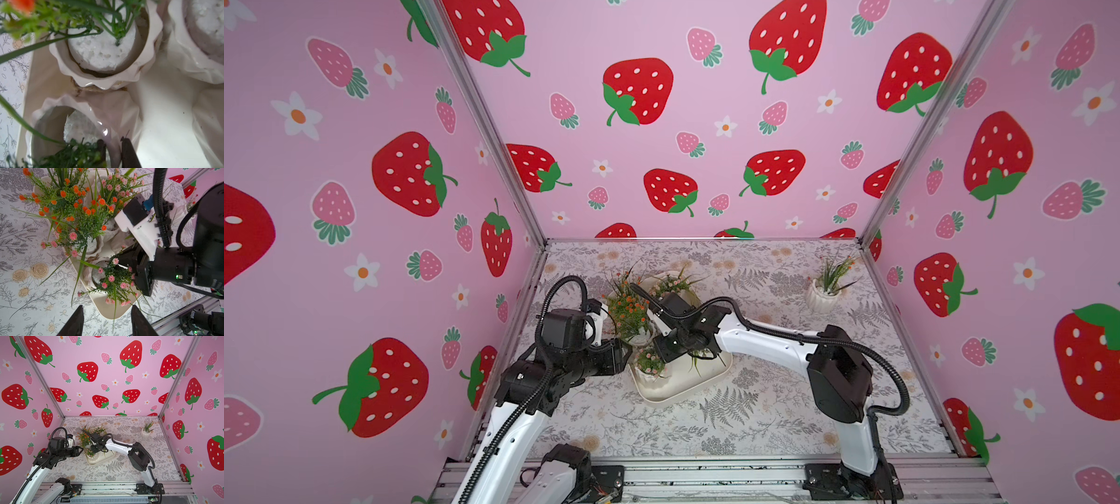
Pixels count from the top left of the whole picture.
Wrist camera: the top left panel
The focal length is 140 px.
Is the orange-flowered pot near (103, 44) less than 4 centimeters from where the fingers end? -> No
